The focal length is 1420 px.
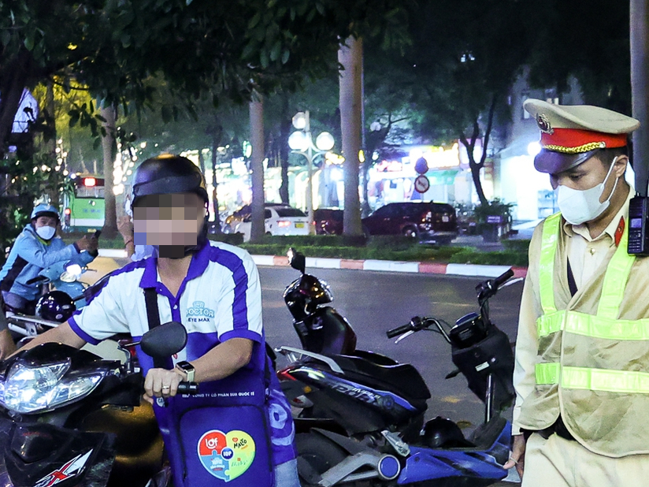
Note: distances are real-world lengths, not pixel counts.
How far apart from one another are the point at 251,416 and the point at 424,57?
42.7 m

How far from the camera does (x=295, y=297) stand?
803cm

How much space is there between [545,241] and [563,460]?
0.61 meters

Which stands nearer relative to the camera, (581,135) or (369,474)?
(581,135)

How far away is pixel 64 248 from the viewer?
10.7 meters

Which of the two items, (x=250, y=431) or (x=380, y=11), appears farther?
(x=380, y=11)

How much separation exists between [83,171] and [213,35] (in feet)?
225

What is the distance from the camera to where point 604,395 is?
3.69 meters

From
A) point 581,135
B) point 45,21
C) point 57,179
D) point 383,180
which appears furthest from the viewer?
point 383,180

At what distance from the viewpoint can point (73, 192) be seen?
1786 centimetres

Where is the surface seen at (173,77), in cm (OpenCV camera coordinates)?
(-134, -146, 1271)

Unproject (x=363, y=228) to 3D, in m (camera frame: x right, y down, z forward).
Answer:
(1.23, -0.45, 45.07)

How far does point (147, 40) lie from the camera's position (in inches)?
467

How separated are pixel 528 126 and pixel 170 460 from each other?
5044 cm

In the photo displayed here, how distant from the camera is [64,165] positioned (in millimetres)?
20158

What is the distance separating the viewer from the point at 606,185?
3.73 meters

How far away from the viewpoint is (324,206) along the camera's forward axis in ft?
231

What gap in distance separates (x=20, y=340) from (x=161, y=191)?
376cm

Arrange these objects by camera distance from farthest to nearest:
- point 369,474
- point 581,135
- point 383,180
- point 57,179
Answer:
1. point 383,180
2. point 57,179
3. point 369,474
4. point 581,135

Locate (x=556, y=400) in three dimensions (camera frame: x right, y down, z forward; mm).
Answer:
(624, 422, 3799)

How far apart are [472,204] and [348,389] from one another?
52209 mm

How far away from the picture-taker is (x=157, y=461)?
14.1 ft

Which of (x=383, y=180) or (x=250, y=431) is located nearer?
(x=250, y=431)
